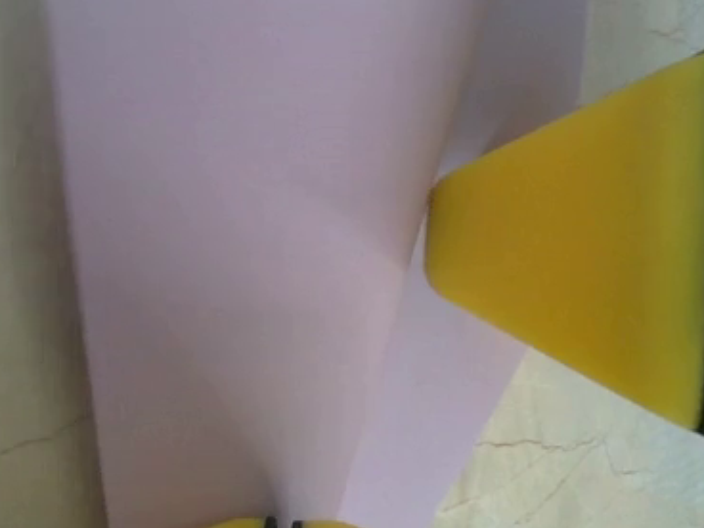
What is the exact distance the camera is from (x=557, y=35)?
148 mm

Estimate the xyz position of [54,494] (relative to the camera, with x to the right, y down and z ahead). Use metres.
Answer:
(-0.033, 0.025, 0.080)

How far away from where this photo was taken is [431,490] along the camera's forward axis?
136 mm

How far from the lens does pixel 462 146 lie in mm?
128

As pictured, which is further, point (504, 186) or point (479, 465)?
point (479, 465)

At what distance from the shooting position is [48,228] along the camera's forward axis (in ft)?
0.247

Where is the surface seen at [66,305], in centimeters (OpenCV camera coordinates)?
(-3.1, 0.4, 7.8)

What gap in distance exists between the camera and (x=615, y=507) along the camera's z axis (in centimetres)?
20.7

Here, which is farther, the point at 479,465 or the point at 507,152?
the point at 479,465

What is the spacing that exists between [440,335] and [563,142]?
0.054 m

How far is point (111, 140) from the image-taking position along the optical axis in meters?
0.078

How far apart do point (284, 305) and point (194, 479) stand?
25mm

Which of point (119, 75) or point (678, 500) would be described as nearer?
point (119, 75)

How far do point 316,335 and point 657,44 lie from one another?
0.417 ft

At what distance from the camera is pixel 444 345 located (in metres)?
0.131

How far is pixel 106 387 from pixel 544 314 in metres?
0.049

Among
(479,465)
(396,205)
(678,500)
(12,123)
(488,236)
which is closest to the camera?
(12,123)

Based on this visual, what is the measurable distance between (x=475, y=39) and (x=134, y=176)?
0.070 meters

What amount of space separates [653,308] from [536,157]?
22 millimetres

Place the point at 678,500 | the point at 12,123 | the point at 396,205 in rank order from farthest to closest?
the point at 678,500 → the point at 396,205 → the point at 12,123

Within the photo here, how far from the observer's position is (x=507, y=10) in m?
0.134

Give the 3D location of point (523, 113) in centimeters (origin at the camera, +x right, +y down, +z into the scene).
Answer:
(3.1, -2.8, 14.2)

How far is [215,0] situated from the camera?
85 mm
